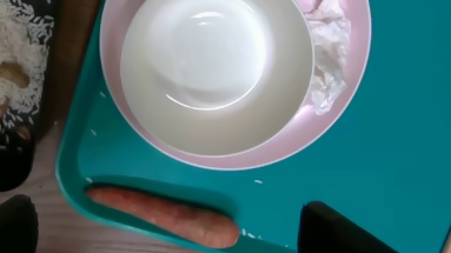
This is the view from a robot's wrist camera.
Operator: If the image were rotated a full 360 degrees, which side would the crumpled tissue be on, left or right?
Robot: right
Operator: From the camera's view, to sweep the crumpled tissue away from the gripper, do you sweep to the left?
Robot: no
